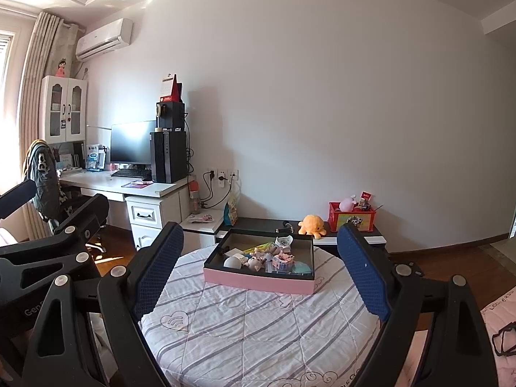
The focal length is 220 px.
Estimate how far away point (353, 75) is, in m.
1.552
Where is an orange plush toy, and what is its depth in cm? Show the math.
Pixel: (312, 224)
Edge pixels: (299, 222), (325, 229)
Apparent size = √((325 - 299)² + (229 - 222)²) = 27 px
Actual size ≈ 18.6 cm
Depth = focal length · actual size / apparent size = 220 · 18.6 / 27 = 151.6 cm
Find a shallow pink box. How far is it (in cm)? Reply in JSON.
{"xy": [294, 283], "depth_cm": 47.9}
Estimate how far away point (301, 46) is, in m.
1.579
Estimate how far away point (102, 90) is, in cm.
187.8
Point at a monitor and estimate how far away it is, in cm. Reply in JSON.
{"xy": [129, 139], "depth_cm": 169.6}
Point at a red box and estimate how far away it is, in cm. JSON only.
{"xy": [336, 218], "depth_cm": 148.9}
